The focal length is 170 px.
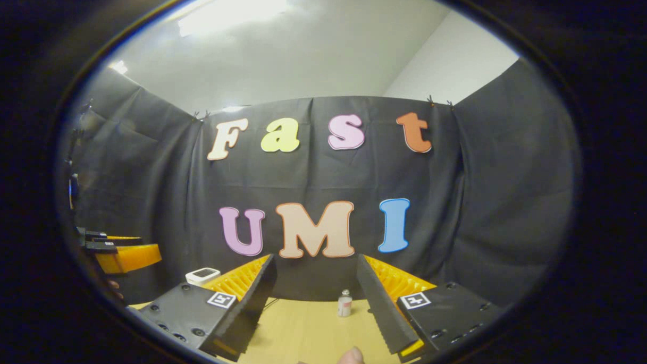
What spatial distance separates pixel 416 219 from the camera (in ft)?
2.404

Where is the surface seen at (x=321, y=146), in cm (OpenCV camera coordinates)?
(-0.7, -20.1, 84.4)

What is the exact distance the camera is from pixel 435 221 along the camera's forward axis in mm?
703

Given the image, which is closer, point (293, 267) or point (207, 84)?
point (293, 267)

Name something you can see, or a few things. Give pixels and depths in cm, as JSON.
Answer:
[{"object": "small bottle", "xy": [344, 302], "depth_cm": 53.9}]

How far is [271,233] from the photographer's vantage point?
0.772 m

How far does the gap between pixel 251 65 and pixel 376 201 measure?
6.424ft

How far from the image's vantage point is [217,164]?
2.687 ft

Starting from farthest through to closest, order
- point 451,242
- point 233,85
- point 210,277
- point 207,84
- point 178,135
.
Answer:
point 233,85
point 207,84
point 178,135
point 451,242
point 210,277

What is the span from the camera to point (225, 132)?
88.7 cm

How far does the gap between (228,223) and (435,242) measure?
1079mm

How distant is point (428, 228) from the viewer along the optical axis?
706 mm

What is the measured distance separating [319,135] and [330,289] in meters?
0.921

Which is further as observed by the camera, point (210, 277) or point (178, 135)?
point (178, 135)

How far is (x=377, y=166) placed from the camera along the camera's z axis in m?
0.791

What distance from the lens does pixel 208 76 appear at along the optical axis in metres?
1.215

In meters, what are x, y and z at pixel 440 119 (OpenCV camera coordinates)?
(0.717, -0.434, 0.788)

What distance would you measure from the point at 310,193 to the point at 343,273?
0.481 m
